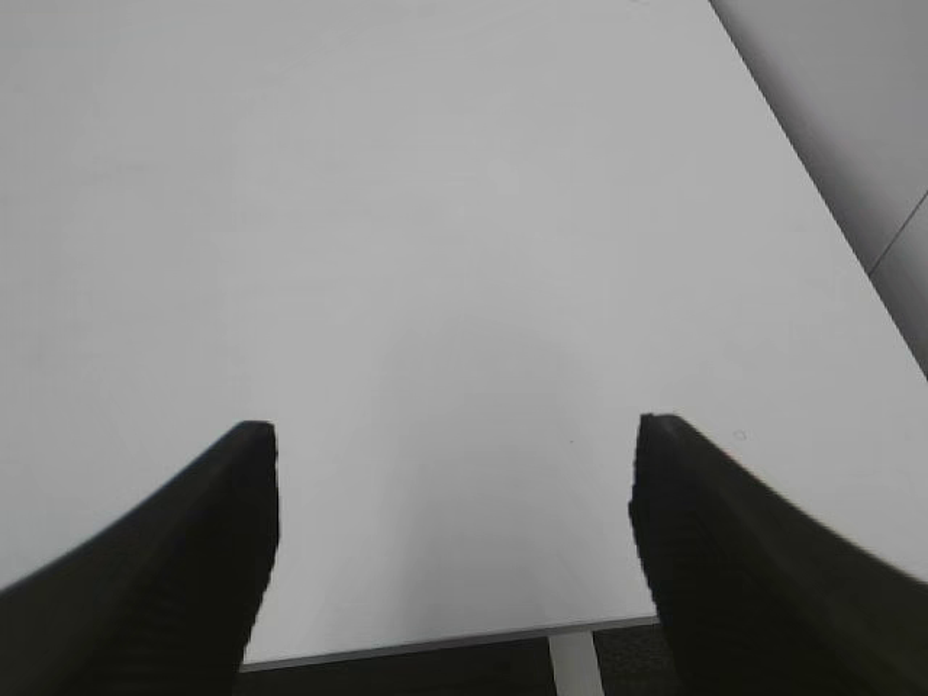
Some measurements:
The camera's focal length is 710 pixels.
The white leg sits 10.3in from the gripper's fingertips.
